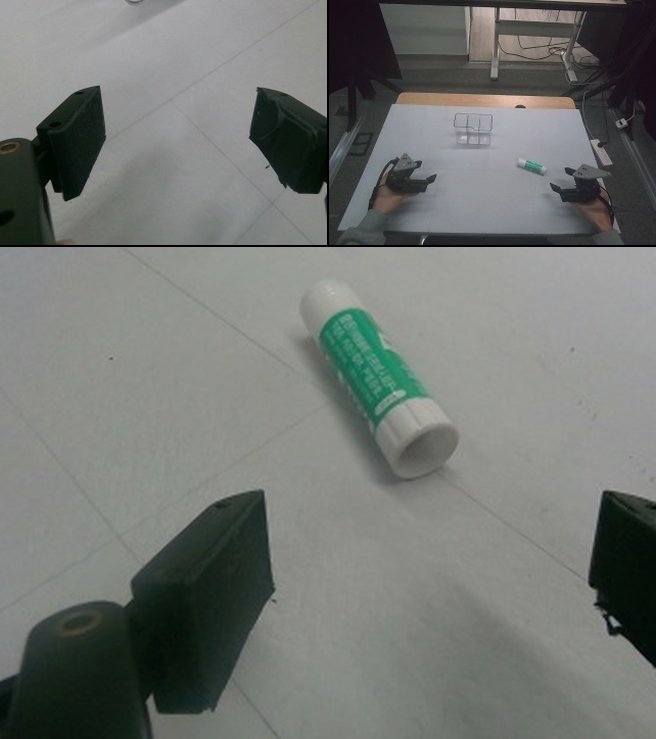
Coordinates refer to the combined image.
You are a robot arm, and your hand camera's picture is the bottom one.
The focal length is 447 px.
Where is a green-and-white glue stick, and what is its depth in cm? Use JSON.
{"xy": [378, 371], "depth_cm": 15.7}
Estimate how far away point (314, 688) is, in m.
0.12
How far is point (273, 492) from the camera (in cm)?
15.7
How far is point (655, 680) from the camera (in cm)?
12.6
